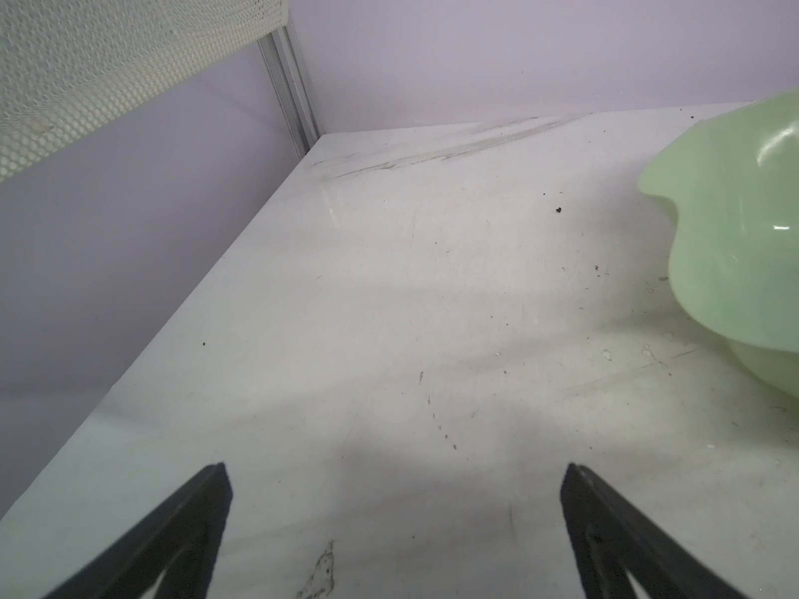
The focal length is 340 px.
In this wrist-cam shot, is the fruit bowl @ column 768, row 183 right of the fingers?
yes
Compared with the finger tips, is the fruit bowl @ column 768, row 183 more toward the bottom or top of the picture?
top
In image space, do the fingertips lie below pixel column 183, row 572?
no
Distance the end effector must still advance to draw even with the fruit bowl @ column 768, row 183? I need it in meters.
0.130
